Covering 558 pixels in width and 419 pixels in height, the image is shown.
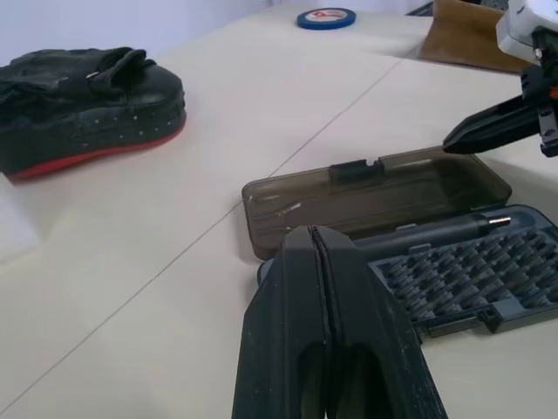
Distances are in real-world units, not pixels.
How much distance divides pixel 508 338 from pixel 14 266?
0.35 m

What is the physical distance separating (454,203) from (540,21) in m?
0.12

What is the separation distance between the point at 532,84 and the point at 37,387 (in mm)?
366

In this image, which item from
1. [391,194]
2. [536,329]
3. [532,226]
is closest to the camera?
[536,329]

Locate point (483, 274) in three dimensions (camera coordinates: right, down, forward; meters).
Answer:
(0.126, 0.037, 0.208)

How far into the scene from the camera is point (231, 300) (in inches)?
9.01

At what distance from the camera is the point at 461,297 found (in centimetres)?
19.8

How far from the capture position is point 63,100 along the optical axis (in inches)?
12.82

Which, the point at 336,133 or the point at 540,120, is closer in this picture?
the point at 540,120

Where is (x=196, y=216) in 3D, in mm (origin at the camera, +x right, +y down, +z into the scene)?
(-69, 2, 293)

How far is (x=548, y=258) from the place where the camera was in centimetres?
21.3

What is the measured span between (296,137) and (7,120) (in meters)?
0.28

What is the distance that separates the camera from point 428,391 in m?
0.05

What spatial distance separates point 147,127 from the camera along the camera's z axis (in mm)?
363

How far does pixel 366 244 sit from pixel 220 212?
12.7cm

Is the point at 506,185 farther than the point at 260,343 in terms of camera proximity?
Yes

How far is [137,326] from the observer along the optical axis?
0.726ft

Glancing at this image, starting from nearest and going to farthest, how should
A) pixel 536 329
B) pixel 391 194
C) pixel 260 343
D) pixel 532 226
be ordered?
pixel 260 343 < pixel 536 329 < pixel 532 226 < pixel 391 194

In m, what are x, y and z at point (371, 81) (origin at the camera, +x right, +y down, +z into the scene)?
(0.125, -0.177, 0.456)

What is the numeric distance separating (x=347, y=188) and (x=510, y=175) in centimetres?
14.2

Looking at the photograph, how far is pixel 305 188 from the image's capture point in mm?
290

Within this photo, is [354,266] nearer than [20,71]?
Yes

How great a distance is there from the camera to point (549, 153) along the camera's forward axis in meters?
0.22
